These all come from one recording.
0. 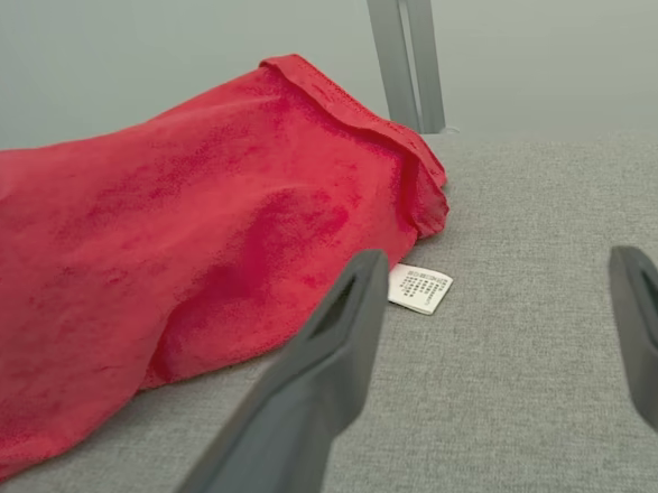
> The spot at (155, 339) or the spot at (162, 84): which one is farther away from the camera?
The spot at (162, 84).
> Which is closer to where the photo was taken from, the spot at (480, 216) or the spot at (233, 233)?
The spot at (233, 233).
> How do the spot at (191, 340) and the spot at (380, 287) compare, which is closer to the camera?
The spot at (380, 287).
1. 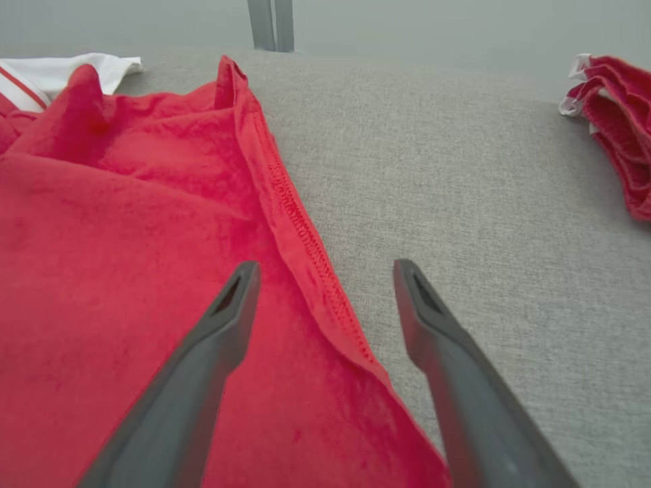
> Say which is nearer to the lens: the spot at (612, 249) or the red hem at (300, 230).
The red hem at (300, 230).
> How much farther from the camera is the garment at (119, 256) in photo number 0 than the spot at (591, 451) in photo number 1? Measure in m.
0.110 metres.
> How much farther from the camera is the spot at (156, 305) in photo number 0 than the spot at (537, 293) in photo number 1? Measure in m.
0.067 metres.
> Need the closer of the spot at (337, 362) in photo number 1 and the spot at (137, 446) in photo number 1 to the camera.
The spot at (137, 446) in photo number 1.
